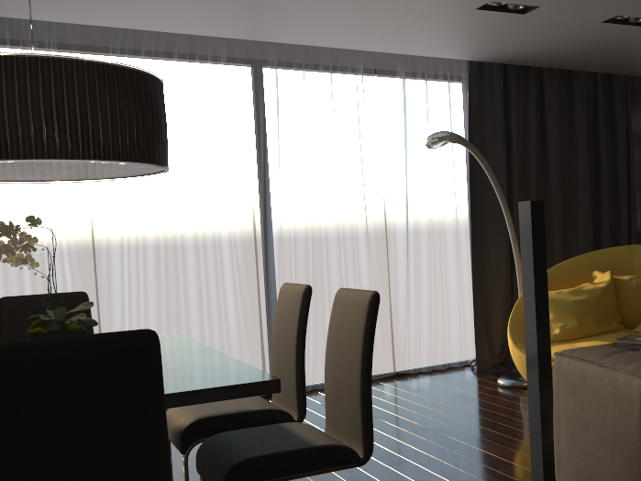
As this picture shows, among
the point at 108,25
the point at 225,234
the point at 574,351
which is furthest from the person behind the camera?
the point at 225,234

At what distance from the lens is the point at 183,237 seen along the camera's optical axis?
5.87 m

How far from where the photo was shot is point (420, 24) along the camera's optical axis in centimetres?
521

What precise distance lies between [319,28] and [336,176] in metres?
1.32

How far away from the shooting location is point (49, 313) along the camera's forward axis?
264 centimetres

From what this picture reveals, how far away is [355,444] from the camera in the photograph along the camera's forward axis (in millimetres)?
2728

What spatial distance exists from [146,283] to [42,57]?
337cm

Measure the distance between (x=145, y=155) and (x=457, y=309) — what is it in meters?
4.47

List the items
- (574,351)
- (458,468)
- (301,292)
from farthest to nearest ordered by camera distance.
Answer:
(458,468)
(301,292)
(574,351)

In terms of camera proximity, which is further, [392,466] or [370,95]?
[370,95]

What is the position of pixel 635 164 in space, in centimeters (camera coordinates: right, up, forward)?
(290, 71, 716)

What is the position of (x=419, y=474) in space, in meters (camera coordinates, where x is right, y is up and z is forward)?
(0.47, -1.12, 3.82)

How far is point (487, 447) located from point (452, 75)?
12.1ft

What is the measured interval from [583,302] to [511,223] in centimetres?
94

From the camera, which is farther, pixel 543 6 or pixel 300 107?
pixel 300 107

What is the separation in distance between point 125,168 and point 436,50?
358 centimetres

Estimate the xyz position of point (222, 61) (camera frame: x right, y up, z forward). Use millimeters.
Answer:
(-678, 1264, 5975)

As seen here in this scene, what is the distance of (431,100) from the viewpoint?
22.1 feet

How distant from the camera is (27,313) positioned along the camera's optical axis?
12.8 feet

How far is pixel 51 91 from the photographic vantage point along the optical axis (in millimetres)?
2516

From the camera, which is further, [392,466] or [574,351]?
[392,466]

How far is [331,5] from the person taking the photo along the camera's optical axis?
4.79m

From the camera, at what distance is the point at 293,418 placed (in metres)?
3.35
